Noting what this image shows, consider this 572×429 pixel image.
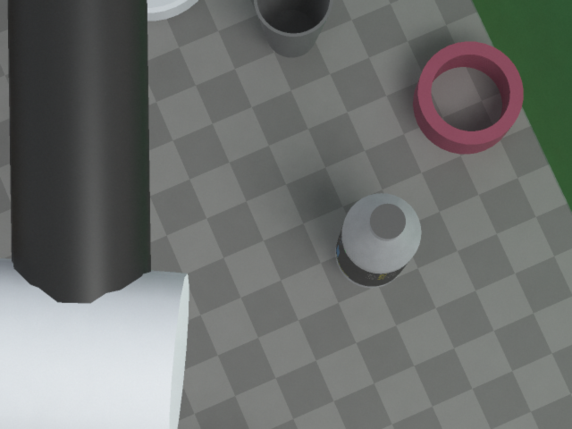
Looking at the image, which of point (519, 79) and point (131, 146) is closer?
point (131, 146)

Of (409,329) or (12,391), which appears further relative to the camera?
(409,329)

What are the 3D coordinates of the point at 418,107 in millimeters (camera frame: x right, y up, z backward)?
(128, 103, -1376)

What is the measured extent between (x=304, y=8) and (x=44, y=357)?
0.711 m

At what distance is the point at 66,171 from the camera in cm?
78.8

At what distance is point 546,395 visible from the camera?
1373mm

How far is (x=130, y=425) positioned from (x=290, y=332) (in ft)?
1.958

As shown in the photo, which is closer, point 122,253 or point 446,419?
point 122,253

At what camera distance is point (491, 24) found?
83.14 inches

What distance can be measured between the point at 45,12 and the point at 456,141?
645 millimetres

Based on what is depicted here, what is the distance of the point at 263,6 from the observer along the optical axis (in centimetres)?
136.1

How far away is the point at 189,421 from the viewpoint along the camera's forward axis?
1.366m

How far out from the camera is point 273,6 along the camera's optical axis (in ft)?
4.583

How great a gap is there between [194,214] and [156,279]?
23.14 inches

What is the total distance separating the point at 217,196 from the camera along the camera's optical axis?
1400 mm

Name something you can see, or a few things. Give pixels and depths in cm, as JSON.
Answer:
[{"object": "bottle", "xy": [377, 239], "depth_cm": 121.0}, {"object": "cup", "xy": [292, 22], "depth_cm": 142.3}]

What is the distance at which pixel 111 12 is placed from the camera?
795 mm

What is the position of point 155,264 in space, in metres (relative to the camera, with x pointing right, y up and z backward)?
(-0.127, -0.049, -1.388)
